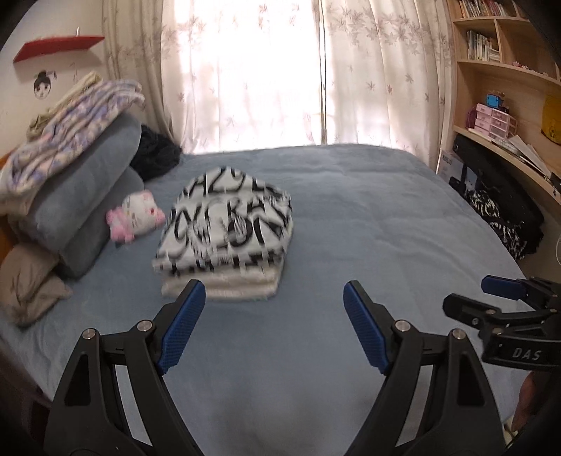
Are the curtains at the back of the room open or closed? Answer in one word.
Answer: Closed
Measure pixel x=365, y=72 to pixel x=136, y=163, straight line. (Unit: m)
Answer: 1.80 meters
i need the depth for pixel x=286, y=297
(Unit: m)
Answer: 0.58 meters
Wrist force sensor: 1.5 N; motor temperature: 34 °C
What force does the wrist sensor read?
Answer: 1.5 N
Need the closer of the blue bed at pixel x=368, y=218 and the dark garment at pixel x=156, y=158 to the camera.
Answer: The blue bed
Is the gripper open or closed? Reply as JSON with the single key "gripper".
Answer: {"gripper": "open"}
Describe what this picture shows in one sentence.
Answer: A black two-fingered gripper is held over a bed with a grey-blue cover, on which lies a black-and-white patterned bundle of fabric, with pale curtains behind and wooden shelves on the right.
